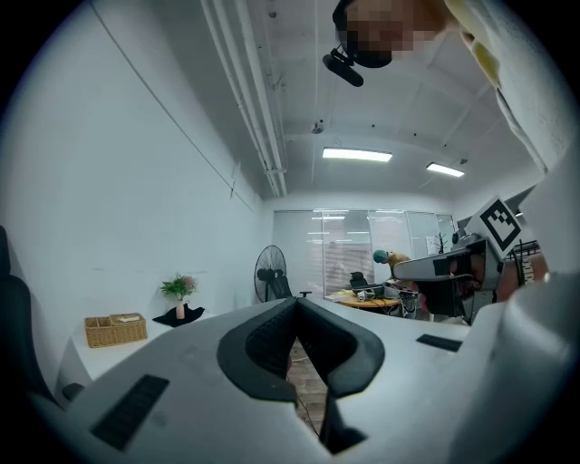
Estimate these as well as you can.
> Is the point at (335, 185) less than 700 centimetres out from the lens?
yes
